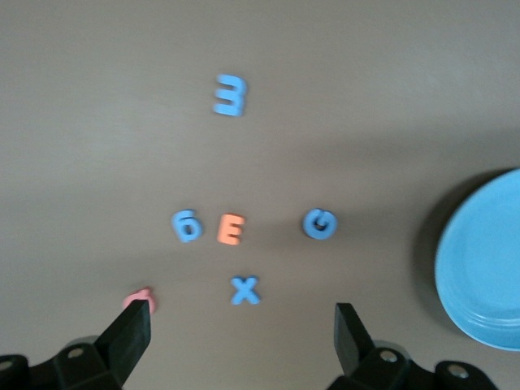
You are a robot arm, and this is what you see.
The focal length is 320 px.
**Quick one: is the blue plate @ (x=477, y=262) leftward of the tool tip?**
no

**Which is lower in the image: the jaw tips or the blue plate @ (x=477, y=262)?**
In the image, the jaw tips appear lower than the blue plate @ (x=477, y=262).

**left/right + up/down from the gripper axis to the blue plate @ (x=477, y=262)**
It's 9.4 inches to the right and 0.8 inches down.

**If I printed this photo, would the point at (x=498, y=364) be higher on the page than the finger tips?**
No.

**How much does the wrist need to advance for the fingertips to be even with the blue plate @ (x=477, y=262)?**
Estimated 6.6 inches.

